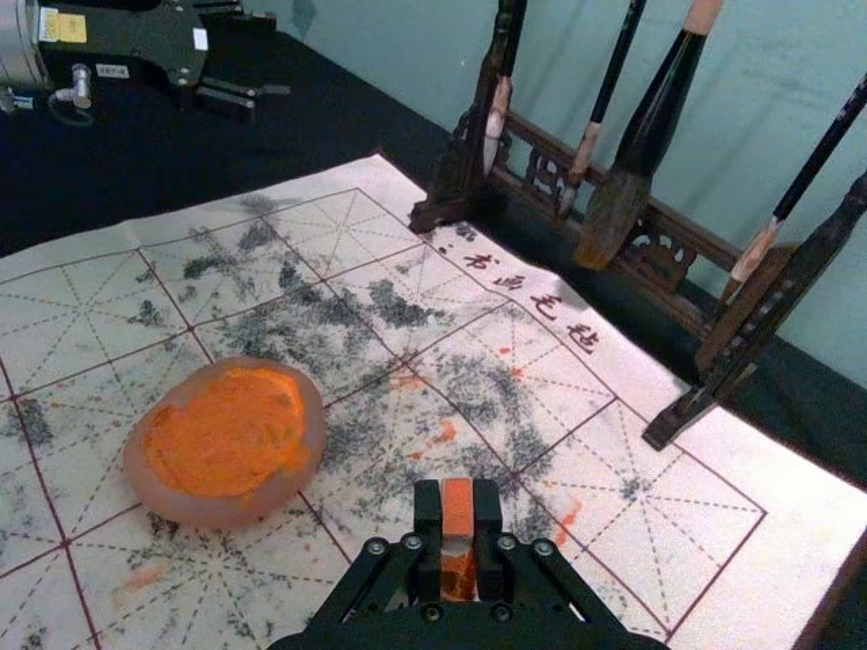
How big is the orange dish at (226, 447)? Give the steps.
Real size ≈ 10.0 cm
Opposite edges: (146, 506), (312, 384)
Size in the image = √((312 - 146)² + (506 - 384)²) = 206 px
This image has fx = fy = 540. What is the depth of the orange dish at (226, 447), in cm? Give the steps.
Distance = focal length · real size / size in the image = 540 · 10.0 / 206 = 26.2 cm
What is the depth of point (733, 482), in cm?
30.3
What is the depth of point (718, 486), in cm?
30.1
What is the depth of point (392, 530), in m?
0.261
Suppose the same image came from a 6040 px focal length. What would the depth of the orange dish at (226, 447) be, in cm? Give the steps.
Distance = focal length · real size / size in the image = 6040 · 10.0 / 206 = 293.2 cm
